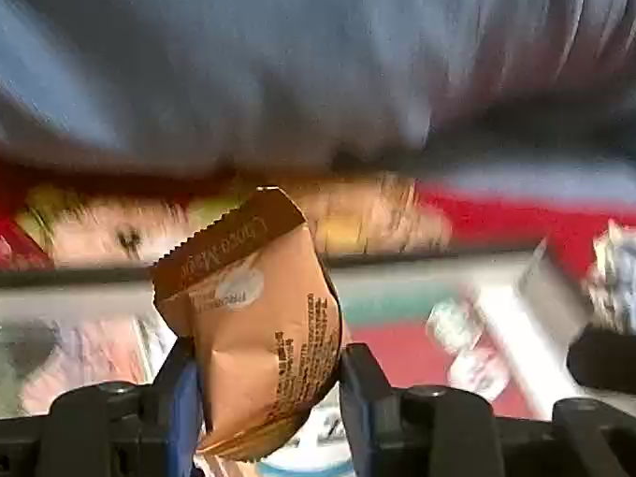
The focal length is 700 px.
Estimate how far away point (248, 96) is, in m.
0.35
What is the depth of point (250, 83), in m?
0.34
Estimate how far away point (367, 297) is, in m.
0.36
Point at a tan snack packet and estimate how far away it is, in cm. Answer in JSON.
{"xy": [244, 288], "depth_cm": 13.8}
